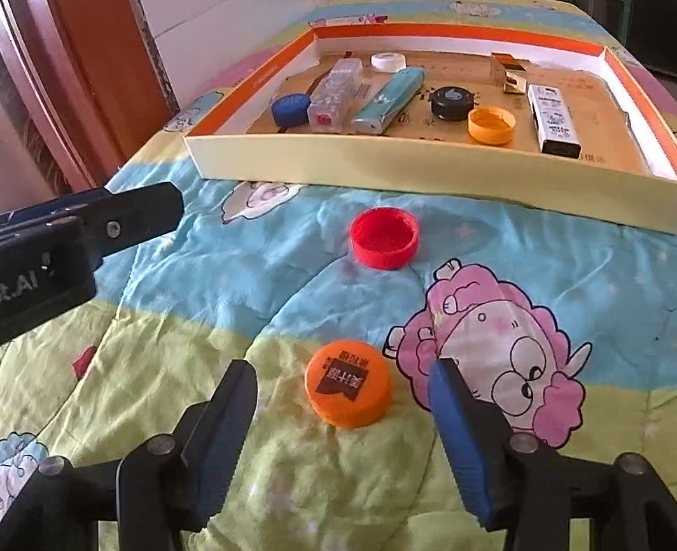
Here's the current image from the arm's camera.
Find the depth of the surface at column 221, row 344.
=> 159 millimeters
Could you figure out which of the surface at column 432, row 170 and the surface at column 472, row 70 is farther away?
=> the surface at column 472, row 70
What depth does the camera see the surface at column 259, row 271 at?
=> 182 millimeters
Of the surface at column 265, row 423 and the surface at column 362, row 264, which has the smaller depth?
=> the surface at column 265, row 423
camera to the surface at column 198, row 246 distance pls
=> 199 millimeters
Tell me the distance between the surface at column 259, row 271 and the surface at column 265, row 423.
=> 74 millimeters
